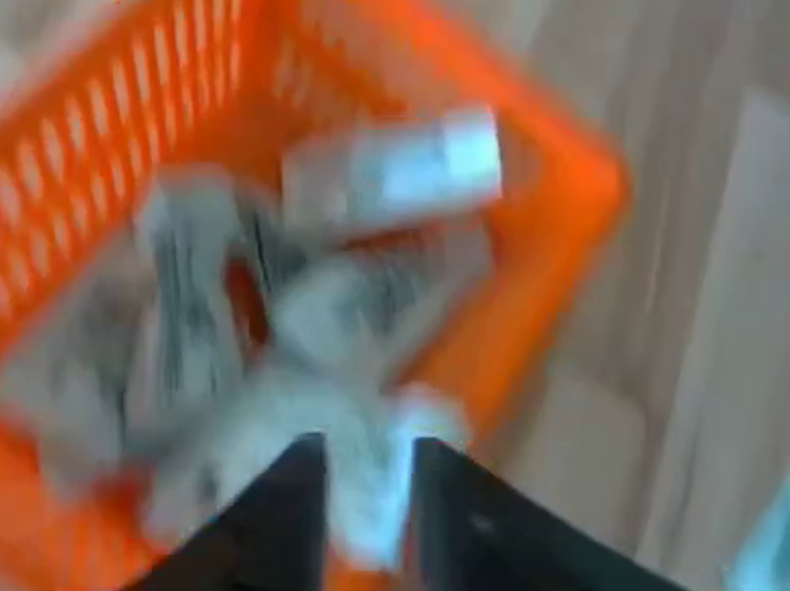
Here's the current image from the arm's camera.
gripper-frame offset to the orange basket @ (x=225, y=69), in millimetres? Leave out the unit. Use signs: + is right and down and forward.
-37, -69, 107
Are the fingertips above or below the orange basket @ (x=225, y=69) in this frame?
below
